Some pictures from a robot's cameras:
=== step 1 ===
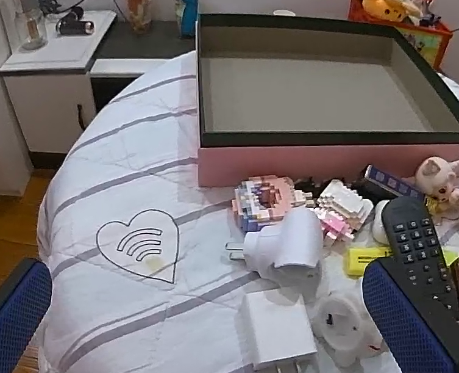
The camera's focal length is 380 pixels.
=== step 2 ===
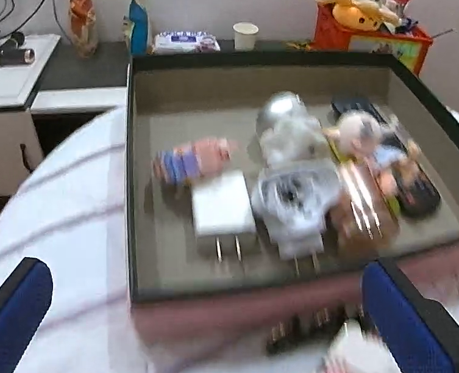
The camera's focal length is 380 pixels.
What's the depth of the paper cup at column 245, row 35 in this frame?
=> about 1016 mm
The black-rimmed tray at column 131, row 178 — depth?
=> about 230 mm
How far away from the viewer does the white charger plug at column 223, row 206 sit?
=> about 249 mm
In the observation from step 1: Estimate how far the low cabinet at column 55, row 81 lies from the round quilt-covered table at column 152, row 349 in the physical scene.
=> about 972 mm
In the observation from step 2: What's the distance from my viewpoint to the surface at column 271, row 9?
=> about 1099 mm
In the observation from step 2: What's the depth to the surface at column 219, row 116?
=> about 349 mm
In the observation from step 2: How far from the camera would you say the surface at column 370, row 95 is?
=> about 386 mm
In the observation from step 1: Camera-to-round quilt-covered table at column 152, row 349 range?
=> about 226 mm
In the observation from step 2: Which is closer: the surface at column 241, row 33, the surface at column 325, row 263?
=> the surface at column 325, row 263
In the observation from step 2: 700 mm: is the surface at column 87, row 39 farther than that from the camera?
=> yes
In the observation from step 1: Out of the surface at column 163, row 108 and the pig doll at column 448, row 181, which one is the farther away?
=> the surface at column 163, row 108
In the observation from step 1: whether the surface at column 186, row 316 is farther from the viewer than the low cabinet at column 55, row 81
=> no
